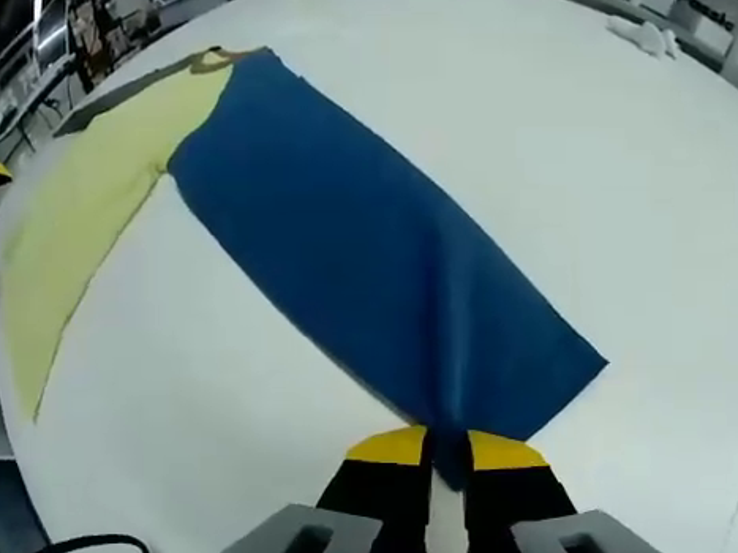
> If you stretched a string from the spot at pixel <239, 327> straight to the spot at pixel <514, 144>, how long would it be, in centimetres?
20 cm
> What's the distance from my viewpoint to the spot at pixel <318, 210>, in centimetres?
18 cm
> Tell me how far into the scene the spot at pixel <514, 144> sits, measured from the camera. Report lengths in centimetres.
20 cm
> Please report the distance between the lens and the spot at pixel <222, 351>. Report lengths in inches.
6 in
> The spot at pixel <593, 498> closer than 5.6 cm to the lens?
No
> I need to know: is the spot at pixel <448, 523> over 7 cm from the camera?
Yes
